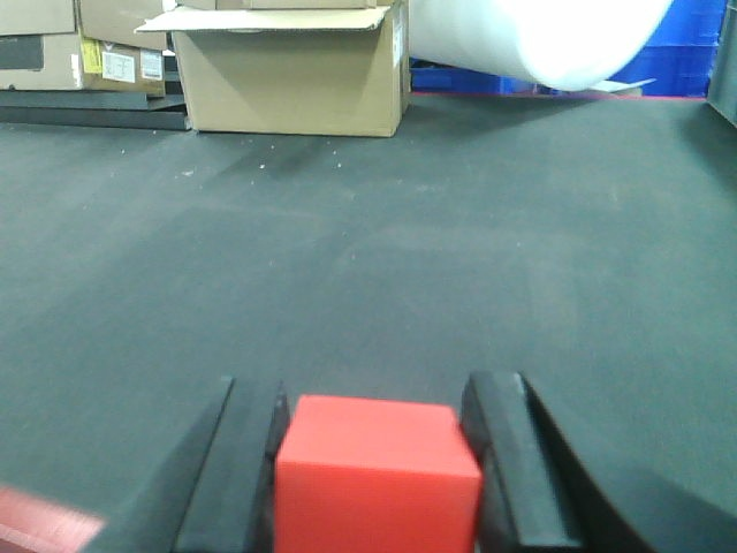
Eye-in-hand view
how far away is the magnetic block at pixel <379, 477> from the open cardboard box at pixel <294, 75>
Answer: 1116 millimetres
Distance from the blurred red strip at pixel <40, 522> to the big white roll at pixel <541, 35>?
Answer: 1056 millimetres
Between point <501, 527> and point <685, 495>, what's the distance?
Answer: 24 millimetres
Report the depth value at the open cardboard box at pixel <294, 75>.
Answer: 1123 millimetres
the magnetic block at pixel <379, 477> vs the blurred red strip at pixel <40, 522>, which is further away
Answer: the blurred red strip
